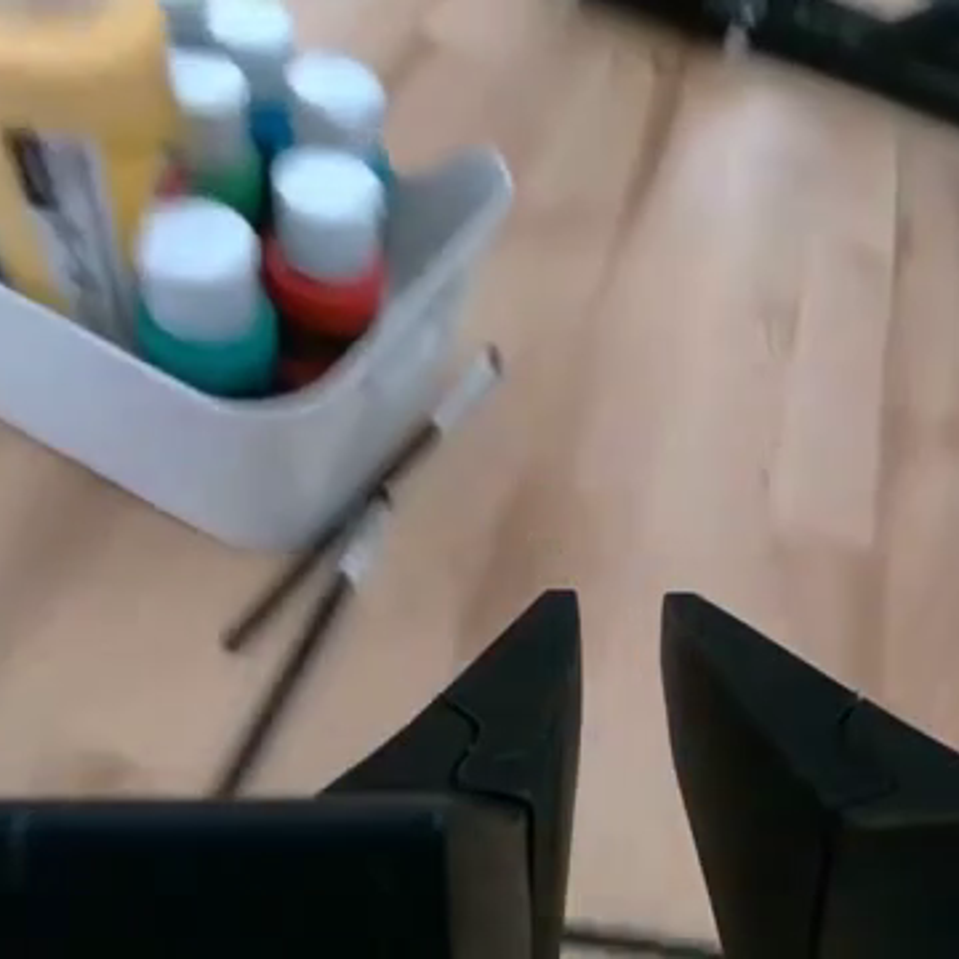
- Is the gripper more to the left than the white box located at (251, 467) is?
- no
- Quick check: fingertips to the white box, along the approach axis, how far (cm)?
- approx. 11.6 centimeters
